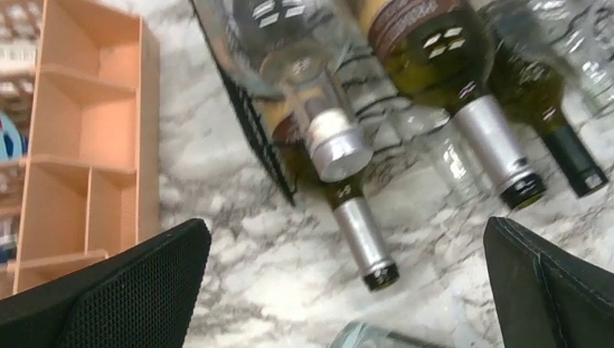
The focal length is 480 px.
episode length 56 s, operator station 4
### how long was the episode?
56 s

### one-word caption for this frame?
Bottles

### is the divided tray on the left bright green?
no, it's orange/peach

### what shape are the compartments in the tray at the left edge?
rectangular

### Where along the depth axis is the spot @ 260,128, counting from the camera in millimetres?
377

